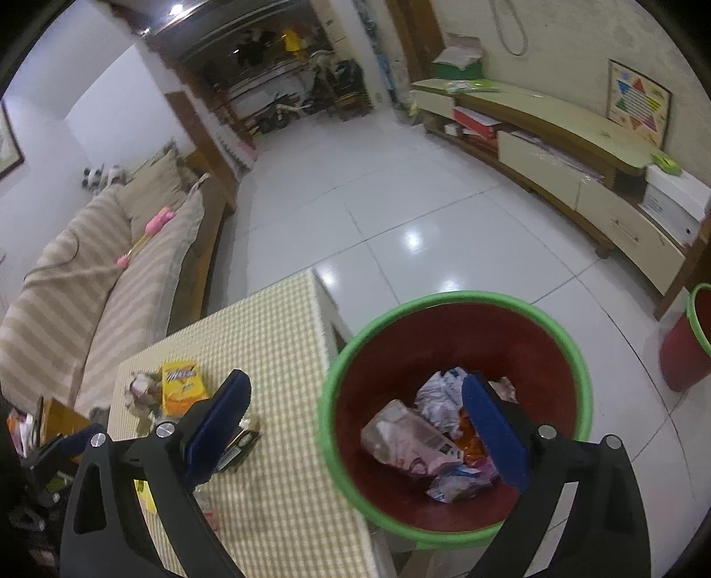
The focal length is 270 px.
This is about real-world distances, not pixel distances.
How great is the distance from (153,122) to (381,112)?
215.4 centimetres

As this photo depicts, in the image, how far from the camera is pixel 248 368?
1.092 ft

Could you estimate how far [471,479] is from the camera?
0.900ft

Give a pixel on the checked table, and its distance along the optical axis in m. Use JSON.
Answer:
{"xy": [266, 337], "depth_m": 0.355}

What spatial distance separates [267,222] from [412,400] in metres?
1.437

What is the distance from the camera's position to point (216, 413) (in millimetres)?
81

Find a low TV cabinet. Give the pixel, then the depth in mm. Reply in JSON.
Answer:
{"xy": [560, 147], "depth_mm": 659}

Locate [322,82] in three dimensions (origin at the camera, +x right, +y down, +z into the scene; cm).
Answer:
(-36.2, -233.7, 223.0)

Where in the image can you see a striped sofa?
[89, 276]

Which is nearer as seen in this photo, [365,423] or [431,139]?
[365,423]

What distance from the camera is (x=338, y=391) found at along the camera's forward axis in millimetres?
241

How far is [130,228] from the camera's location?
121.9 cm

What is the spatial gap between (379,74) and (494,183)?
217.3 centimetres

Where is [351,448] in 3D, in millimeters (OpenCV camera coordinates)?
(-4, 143, 236)

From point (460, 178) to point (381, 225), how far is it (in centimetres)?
49.6

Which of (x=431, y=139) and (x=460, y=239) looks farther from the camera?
(x=431, y=139)

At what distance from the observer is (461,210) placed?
41.39 inches

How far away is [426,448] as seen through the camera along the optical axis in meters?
0.301

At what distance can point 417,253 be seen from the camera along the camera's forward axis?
981 millimetres

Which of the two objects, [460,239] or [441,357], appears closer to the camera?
[441,357]
